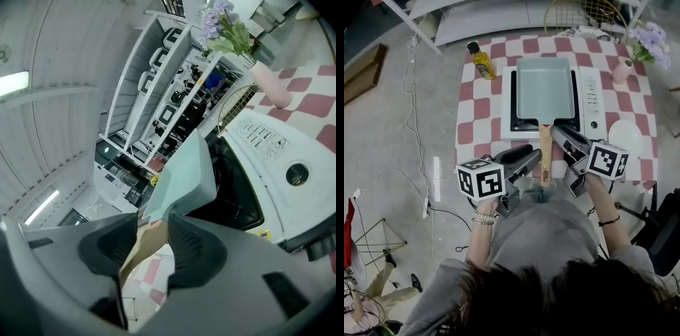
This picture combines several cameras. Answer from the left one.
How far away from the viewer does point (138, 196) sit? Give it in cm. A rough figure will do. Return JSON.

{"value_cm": 465}

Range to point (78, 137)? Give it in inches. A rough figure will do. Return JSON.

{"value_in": 75}

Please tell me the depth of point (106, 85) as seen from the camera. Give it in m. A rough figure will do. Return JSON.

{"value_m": 1.45}

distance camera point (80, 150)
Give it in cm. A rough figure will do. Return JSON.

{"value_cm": 226}

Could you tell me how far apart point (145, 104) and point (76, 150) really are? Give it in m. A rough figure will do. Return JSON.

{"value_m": 2.56}

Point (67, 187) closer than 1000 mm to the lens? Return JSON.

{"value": false}

